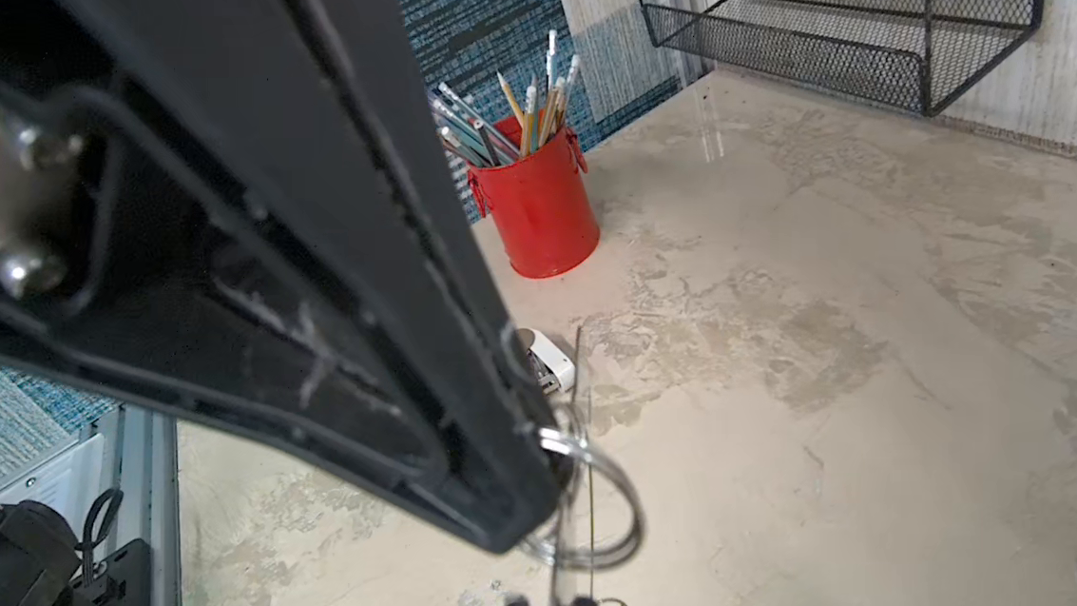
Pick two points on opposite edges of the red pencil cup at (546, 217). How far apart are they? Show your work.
True size ≈ 10.9 cm
Edges: (521, 158), (568, 269)
Apparent size = √((568 - 521)² + (269 - 158)²) = 121 px
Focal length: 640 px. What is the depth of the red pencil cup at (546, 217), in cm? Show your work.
Depth = focal length · true size / apparent size = 640 · 10.9 / 121 = 57.7 cm
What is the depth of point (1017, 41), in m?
0.47
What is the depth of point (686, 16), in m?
0.67
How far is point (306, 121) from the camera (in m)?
0.07
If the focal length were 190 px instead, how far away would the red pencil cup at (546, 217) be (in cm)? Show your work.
Depth = focal length · true size / apparent size = 190 · 10.9 / 121 = 17.1 cm
